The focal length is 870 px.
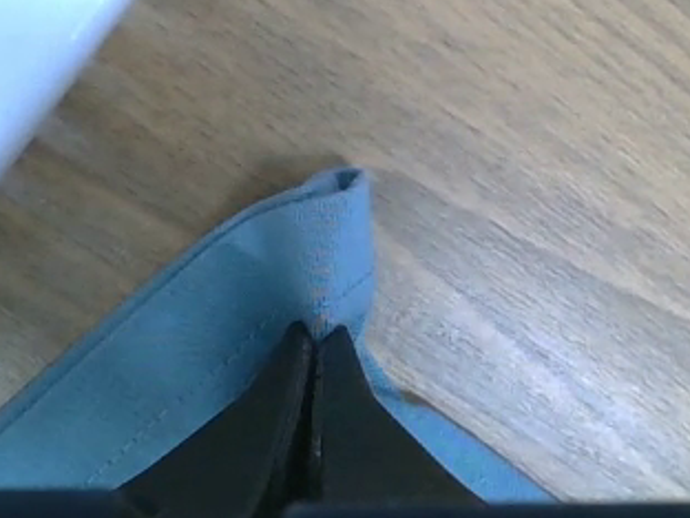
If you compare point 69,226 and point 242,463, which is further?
point 69,226

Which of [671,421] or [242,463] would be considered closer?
[242,463]

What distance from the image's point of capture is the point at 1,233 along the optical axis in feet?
0.467

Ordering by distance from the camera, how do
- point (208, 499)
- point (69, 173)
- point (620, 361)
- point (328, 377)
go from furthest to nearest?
1. point (620, 361)
2. point (69, 173)
3. point (328, 377)
4. point (208, 499)

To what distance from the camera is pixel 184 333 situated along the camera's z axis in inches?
5.90

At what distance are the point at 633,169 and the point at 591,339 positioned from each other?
33mm

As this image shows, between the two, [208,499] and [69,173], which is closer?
[208,499]

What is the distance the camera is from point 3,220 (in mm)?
142

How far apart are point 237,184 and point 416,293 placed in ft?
0.122

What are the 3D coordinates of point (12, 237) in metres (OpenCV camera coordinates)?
(-0.055, -0.004, 0.143)

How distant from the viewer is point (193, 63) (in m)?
0.143

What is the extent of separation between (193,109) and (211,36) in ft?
0.041

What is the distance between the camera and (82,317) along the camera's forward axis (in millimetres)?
147

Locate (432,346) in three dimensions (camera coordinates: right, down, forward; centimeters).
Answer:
(1.6, 1.6, 15.8)

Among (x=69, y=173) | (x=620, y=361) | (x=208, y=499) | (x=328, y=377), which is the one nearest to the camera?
(x=208, y=499)

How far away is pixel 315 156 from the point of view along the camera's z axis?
14.9 cm

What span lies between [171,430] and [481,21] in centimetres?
9.0

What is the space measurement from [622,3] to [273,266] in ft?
0.256

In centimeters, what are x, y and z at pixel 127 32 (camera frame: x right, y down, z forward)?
(-3.5, -3.7, 14.0)

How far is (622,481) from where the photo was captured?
170 millimetres

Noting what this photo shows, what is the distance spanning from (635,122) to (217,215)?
0.078m

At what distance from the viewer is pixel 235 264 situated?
0.486 feet

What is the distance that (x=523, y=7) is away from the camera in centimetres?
15.0
